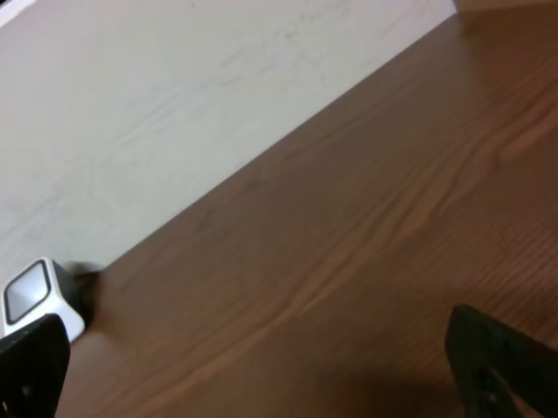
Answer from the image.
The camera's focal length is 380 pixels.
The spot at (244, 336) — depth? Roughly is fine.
About 34 cm.
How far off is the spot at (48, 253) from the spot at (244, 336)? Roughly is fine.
About 41 cm.
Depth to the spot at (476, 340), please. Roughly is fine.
About 9 cm.
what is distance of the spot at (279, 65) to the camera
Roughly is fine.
About 58 cm.
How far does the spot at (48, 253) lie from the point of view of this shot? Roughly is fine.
About 57 cm.
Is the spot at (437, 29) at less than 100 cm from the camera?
Yep.
